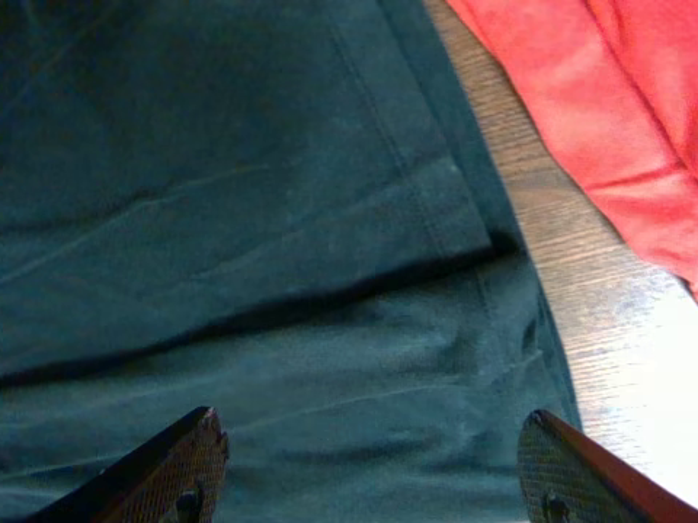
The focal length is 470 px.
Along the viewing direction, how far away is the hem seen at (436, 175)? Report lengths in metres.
0.209
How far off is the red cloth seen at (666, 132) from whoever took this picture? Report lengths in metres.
0.164
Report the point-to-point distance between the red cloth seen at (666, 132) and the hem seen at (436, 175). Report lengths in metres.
0.088
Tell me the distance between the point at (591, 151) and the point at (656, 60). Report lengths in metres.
0.037
